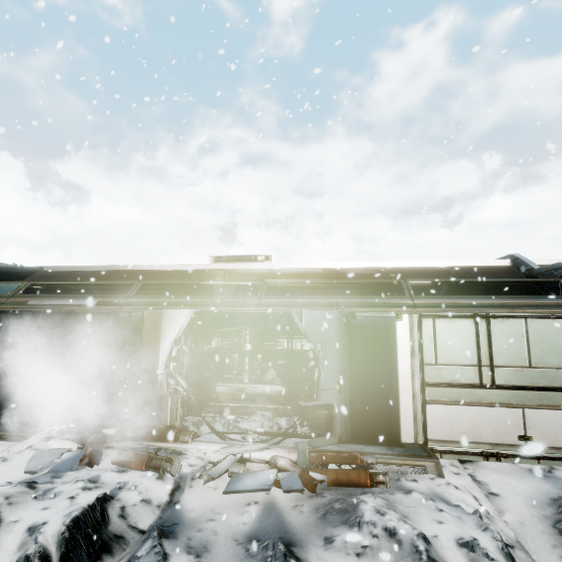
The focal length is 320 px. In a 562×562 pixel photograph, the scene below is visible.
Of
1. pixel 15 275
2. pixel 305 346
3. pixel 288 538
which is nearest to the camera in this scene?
pixel 288 538

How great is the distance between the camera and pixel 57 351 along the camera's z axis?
7.61m

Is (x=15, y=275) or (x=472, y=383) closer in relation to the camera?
(x=472, y=383)

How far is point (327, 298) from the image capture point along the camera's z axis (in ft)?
25.5

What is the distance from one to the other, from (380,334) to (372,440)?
2.23 meters

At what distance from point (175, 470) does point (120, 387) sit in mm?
2938

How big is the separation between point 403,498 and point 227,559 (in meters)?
2.56

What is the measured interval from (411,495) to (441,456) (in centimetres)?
233

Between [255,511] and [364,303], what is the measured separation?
186 inches

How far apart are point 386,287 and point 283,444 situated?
25.1ft

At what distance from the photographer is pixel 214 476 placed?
202 inches

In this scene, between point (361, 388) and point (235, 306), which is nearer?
point (361, 388)

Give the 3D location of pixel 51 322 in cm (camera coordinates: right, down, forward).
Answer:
(-581, 107, 775)

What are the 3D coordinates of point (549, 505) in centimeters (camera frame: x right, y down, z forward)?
(408, 344, 493)

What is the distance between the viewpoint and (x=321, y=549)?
3.60m

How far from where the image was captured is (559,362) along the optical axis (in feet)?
21.3

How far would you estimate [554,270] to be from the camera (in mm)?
8107

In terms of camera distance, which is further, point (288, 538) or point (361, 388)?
point (361, 388)

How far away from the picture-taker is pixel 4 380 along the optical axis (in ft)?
25.1

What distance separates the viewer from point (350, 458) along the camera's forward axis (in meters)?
5.78

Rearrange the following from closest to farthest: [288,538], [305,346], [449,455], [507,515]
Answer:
[288,538], [507,515], [449,455], [305,346]

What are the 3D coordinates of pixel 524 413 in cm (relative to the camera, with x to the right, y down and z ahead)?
(479, 264, 639)

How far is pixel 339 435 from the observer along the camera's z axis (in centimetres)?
654
